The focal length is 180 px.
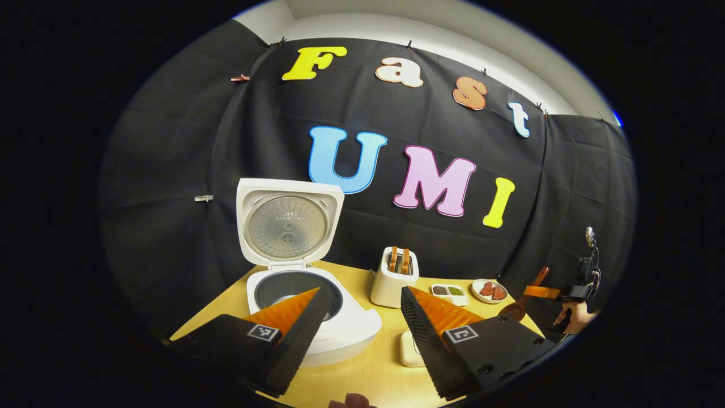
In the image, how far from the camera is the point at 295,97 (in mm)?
637

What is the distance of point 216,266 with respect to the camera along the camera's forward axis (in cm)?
66.2

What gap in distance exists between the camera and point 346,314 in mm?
306

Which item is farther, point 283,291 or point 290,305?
point 283,291

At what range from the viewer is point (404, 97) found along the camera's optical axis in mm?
650

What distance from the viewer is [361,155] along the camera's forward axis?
706mm

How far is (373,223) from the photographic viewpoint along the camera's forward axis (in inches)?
30.05

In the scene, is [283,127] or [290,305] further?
[283,127]

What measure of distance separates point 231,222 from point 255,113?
61.1 cm

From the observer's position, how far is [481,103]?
62.9cm

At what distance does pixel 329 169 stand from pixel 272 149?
28.3 cm

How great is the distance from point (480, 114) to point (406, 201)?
64.6cm

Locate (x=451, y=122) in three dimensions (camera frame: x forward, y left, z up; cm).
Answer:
(67.0, -40.4, 43.7)

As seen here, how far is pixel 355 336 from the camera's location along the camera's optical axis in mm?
227

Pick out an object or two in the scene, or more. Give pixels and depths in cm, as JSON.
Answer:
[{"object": "toaster", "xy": [394, 277], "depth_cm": 47.6}, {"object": "open rice cooker", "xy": [284, 285], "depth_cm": 38.7}]

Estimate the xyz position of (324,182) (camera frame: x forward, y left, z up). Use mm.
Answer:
(726, 157, 117)

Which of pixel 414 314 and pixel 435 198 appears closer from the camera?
pixel 414 314
